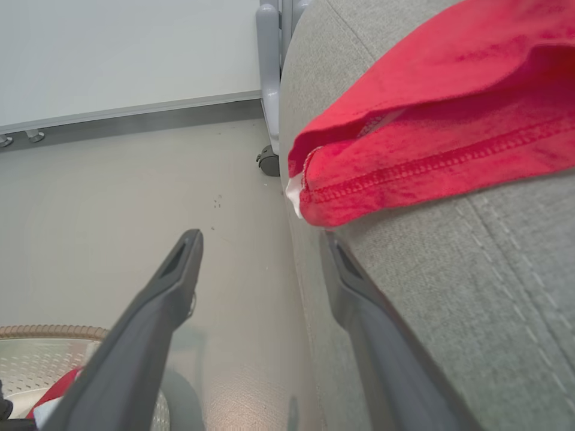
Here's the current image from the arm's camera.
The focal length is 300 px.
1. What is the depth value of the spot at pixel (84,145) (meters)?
0.689 meters, roughly.
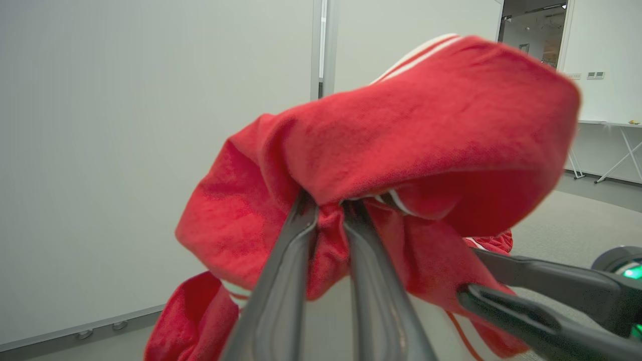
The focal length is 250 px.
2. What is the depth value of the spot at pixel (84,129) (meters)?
0.551 meters, roughly.
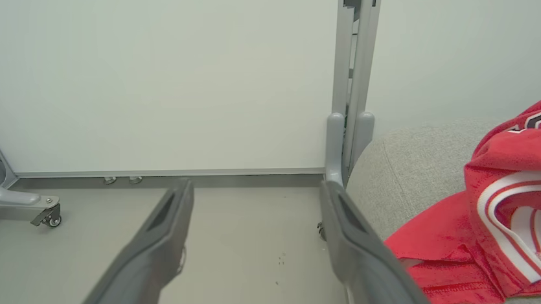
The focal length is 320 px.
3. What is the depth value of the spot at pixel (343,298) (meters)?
0.632 meters, roughly.
